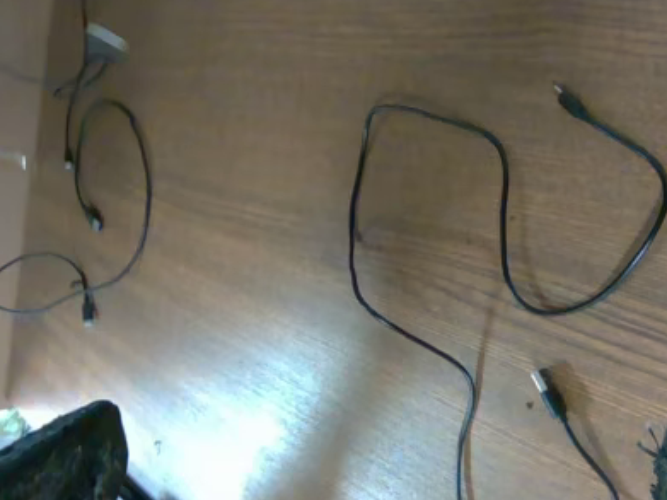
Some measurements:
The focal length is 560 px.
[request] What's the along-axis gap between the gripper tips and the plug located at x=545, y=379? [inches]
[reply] Around 8 in to go.
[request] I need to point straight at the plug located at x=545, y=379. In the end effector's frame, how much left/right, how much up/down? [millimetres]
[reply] Move the gripper 87 mm right and 147 mm down.
